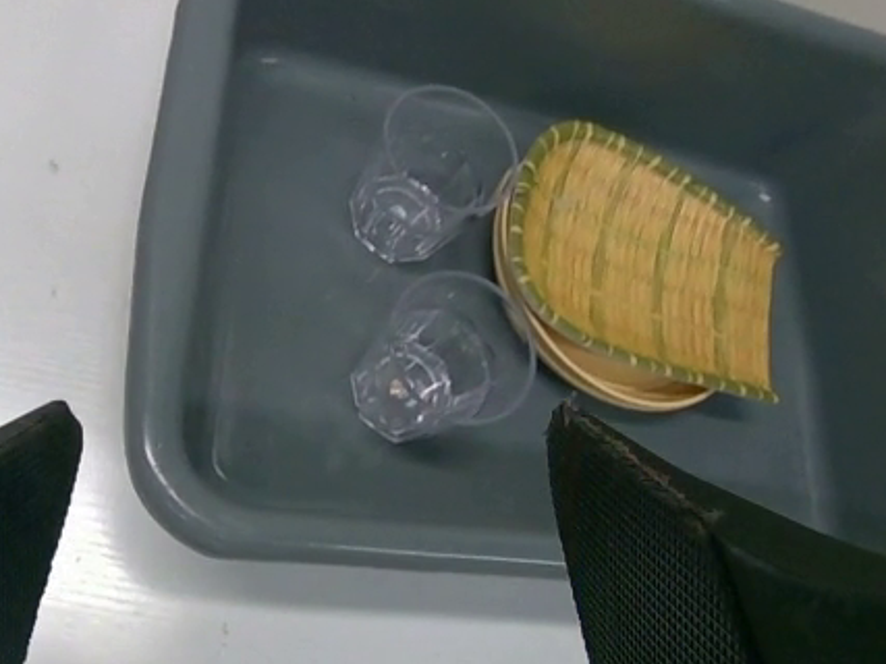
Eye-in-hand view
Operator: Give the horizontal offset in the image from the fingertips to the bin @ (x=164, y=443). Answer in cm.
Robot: 6.0 cm to the left
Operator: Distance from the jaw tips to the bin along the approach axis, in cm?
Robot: About 7.6 cm
